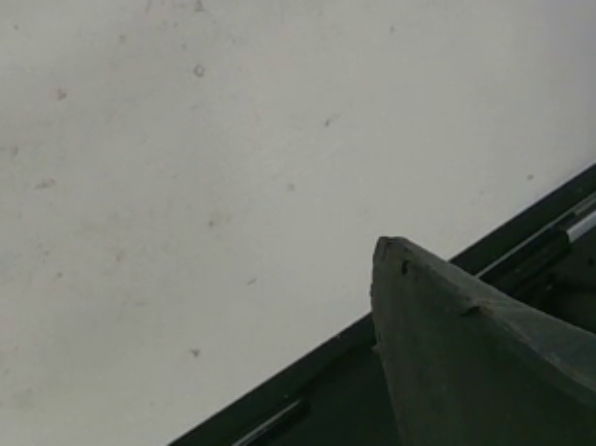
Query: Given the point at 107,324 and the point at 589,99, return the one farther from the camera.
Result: The point at 589,99 is further away.
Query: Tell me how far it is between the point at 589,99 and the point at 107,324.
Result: Estimated: 38.7cm.
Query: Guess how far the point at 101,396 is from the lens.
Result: Depth: 42.5cm.
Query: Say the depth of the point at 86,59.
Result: It's about 40.2cm away.
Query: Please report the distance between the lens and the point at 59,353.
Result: Estimated at 40.9cm.
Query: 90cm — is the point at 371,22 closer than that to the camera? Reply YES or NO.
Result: YES
